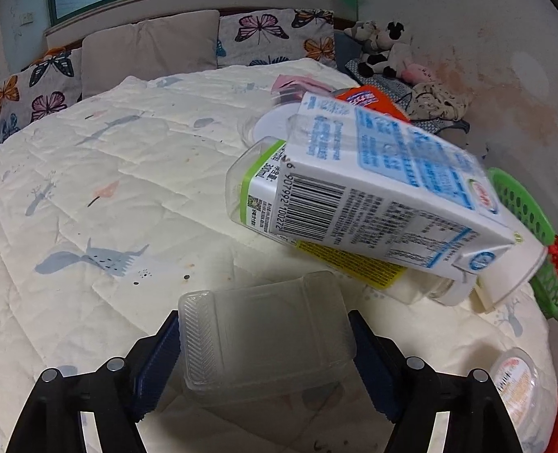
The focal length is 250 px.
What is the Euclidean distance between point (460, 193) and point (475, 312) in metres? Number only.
0.121
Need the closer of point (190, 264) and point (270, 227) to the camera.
point (270, 227)
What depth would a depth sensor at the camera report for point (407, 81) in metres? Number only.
0.908
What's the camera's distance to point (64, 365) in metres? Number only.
0.088
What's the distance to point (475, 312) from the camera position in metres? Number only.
0.139
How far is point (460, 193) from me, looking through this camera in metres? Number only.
0.081
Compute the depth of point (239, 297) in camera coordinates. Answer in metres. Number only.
0.107
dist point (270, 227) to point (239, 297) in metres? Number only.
0.034
